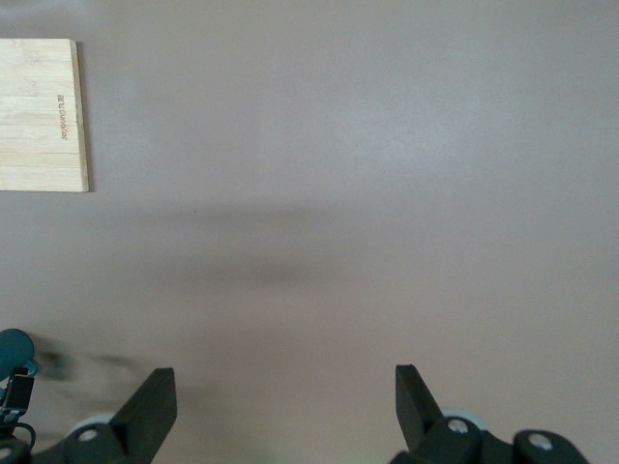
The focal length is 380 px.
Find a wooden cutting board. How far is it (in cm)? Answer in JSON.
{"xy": [42, 123], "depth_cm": 59.1}
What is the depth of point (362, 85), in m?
0.560
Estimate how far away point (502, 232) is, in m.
0.585
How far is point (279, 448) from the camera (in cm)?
68.9
